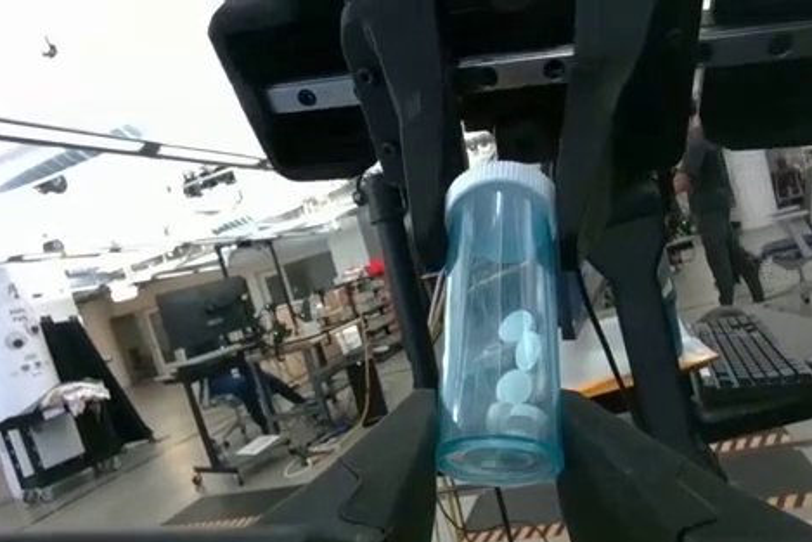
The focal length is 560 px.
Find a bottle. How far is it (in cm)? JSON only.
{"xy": [499, 451], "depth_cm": 9.0}
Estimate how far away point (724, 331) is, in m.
1.072
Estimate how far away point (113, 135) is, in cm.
370.8
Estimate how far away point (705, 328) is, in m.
1.125
